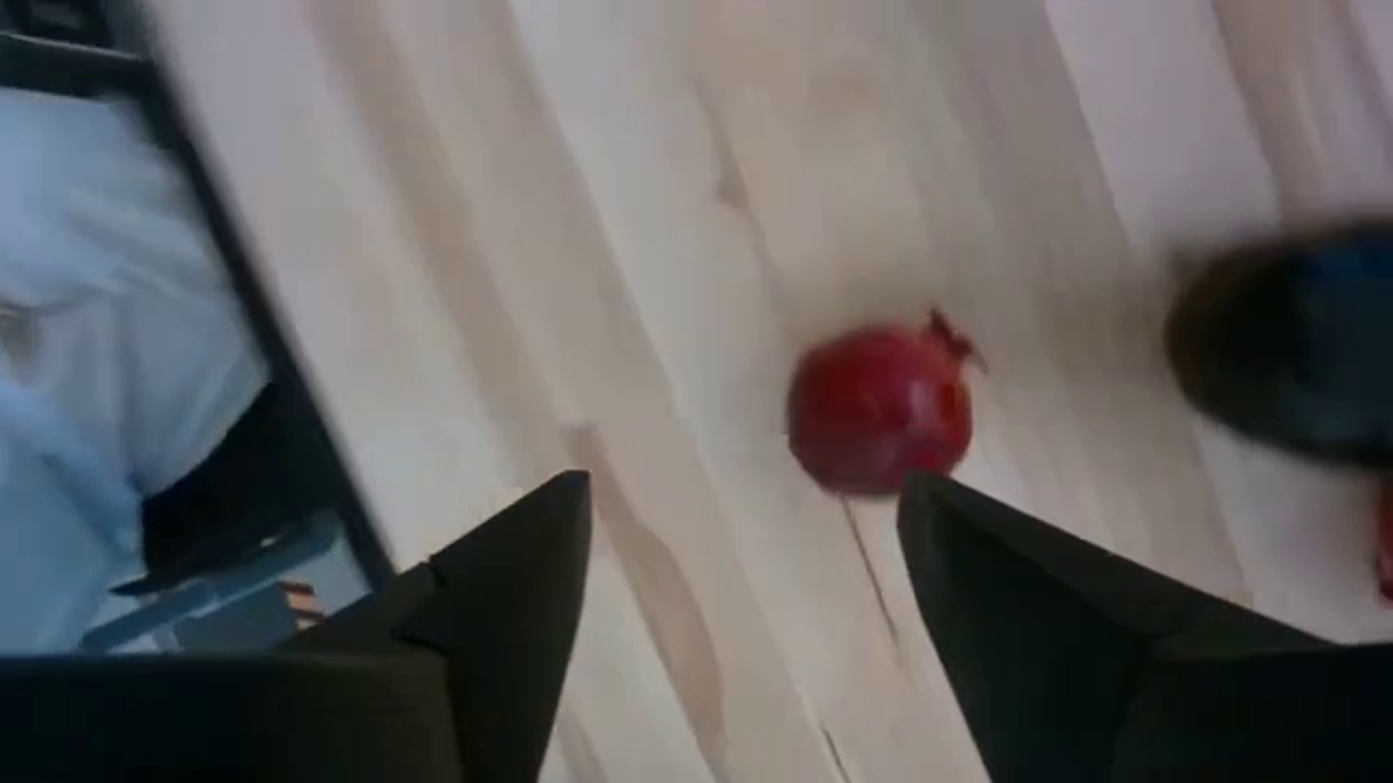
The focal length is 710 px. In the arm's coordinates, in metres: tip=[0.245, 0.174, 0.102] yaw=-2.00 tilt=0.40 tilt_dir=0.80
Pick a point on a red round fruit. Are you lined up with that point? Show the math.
Red round fruit: pixel (876, 409)
Where the gripper would land: (847, 396)
Offset right in the picture ≈ 0.007 m
Offset up in the picture ≈ -0.002 m
Picture right, in the arm's axes = (cos(yaw), sin(yaw)) = (cos(-2.00), sin(-2.00)) = (-0.416, -0.909)
Picture up, in the arm's axes = (-sin(yaw), cos(yaw)) = (0.909, -0.416)
Move = offset right × picture right + offset up × picture up = 0.007 × (-0.416, -0.909) + (-0.002) × (0.909, -0.416) = (-0.005, -0.006) m
Target = tip + move = (0.245, 0.174) + (-0.005, -0.006) = (0.240, 0.168) m
Distance to move = √((-0.005)² + (-0.006)²) = 0.008 m
Lined up (within 0.02 m)? 0.008 < 0.02, so yes
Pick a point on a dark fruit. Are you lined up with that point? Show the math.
Dark fruit: pixel (1287, 346)
Where the gripper would land: (847, 396)
Offset right in the picture ≈ 0.088 m
Offset up in the picture ≈ 0.019 m
Picture right, in the arm's axes = (cos(yaw), sin(yaw)) = (cos(-2.00), sin(-2.00)) = (-0.416, -0.909)
Picture up, in the arm's axes = (-sin(yaw), cos(yaw)) = (0.909, -0.416)
Move = offset right × picture right + offset up × picture up = 0.088 × (-0.416, -0.909) + 0.019 × (0.909, -0.416) = (-0.019, -0.088) m
Target = tip + move = (0.245, 0.174) + (-0.019, -0.088) = (0.226, 0.086) m
Distance to move = √((-0.019)² + (-0.088)²) = 0.090 m
Lined up (within 0.02 m)? 0.090 ≥ 0.02, so no
